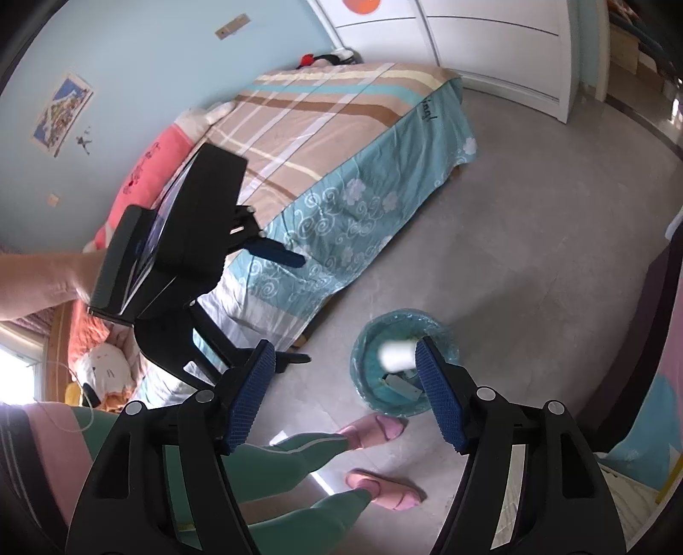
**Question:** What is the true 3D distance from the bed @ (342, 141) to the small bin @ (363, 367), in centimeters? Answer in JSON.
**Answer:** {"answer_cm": 55.0}

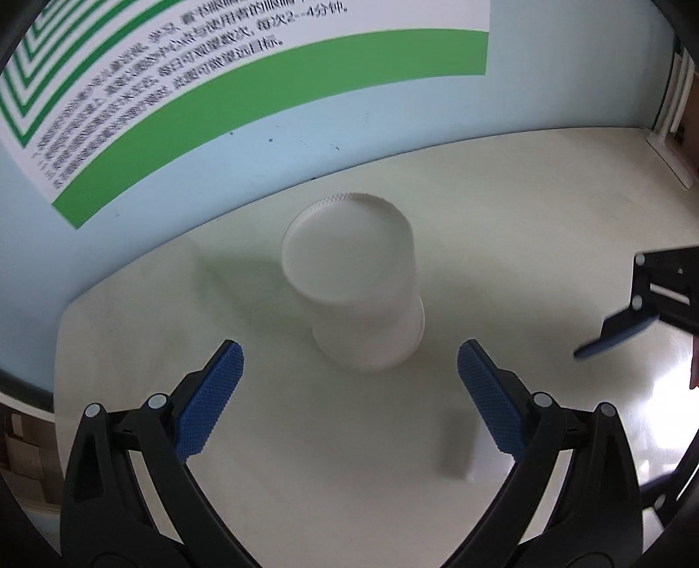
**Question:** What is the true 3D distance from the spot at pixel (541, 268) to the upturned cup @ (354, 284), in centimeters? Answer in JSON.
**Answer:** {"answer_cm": 14.5}

